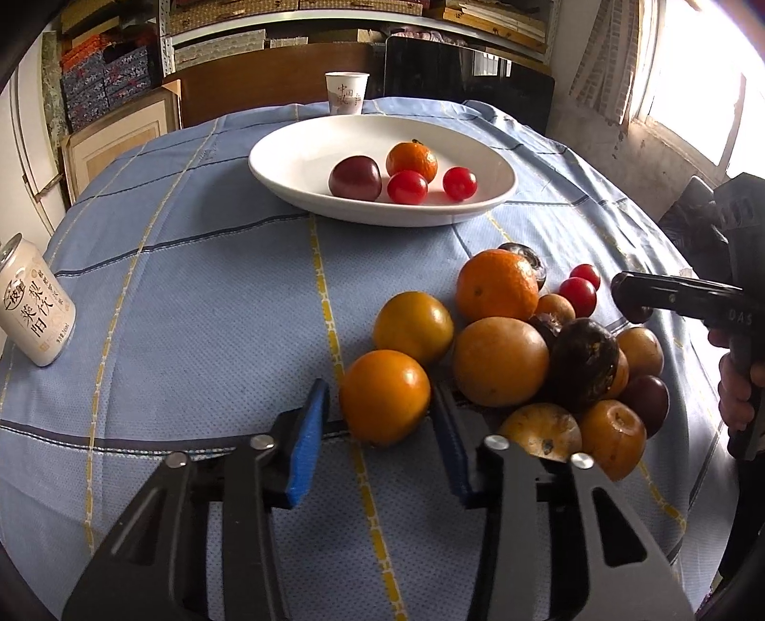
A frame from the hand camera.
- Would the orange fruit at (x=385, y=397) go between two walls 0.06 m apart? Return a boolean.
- true
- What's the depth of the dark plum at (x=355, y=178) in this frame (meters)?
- approximately 0.195 m
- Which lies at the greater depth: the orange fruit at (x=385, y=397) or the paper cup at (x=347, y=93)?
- the paper cup
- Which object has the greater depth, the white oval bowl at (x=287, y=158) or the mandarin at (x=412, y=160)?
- the white oval bowl
